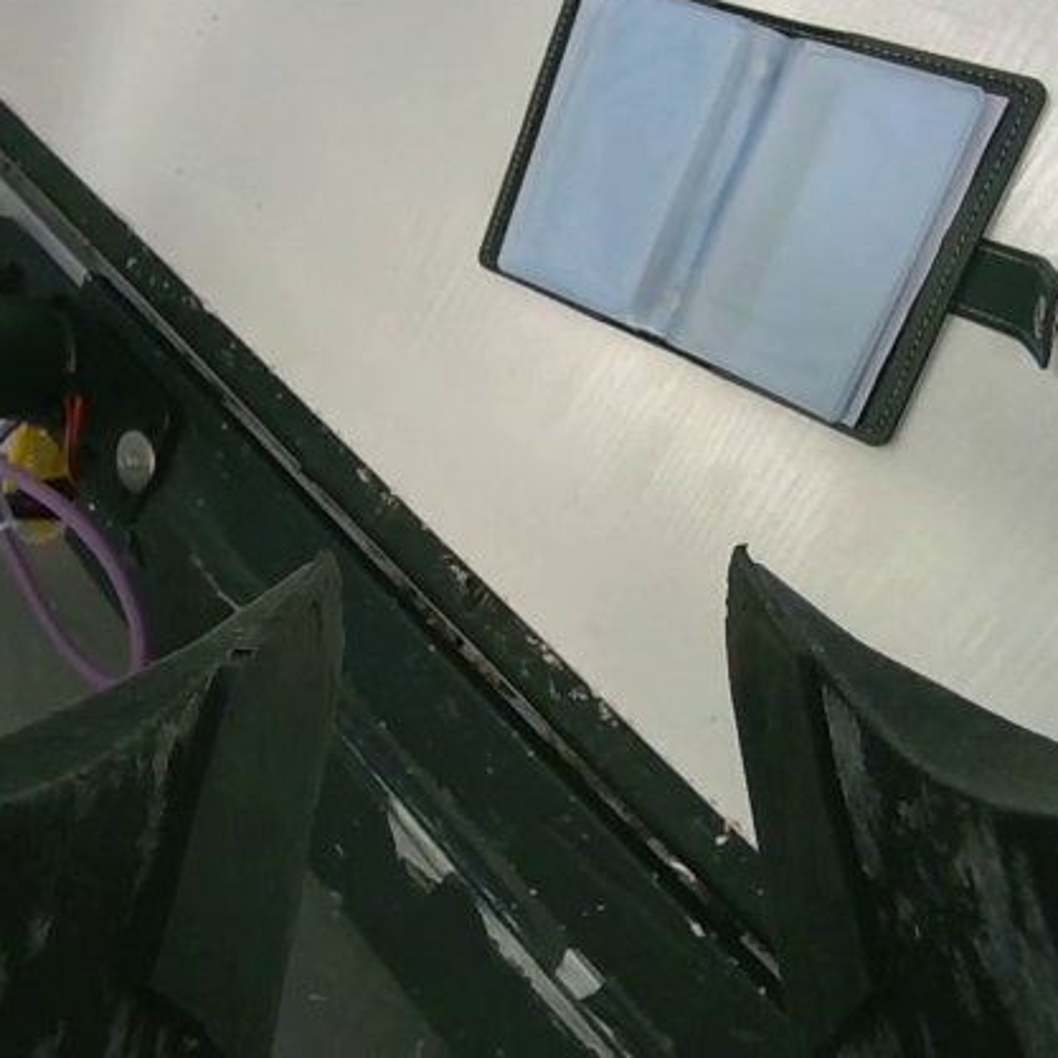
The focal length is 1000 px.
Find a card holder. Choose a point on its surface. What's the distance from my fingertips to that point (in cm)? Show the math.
Where the fingertips would meet: pixel (531, 586), depth ~ 14.9 cm
Card holder: pixel (764, 194), depth ~ 29.0 cm
Ahead = object depth - fingertip depth = 29.0 - 14.9 = 14.1 cm
Right of the fingertips ~ 6.2 cm
Down from the fingertips ~ -9.5 cm
Total distance = sqrt(ahead**2 + right**2 + down**2) = sqrt(14.1**2 + 6.2**2 + (-9.5)**2) = 18.1 cm
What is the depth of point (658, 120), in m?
0.307
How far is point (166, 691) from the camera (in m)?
0.095
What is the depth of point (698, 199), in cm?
30.1
